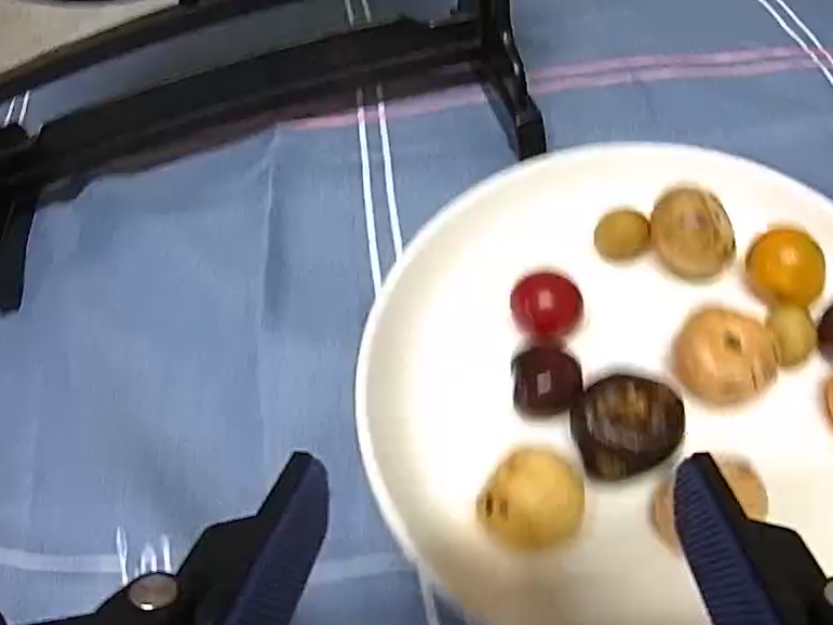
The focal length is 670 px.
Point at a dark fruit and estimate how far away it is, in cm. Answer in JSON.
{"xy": [549, 377], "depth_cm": 25.6}
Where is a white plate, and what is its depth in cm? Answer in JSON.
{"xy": [608, 612], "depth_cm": 21.6}
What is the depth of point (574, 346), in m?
0.29
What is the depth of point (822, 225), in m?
0.30
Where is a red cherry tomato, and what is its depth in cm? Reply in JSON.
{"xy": [542, 300], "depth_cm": 27.8}
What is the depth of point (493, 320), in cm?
29.6
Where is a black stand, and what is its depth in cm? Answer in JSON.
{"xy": [9, 168], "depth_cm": 34.0}
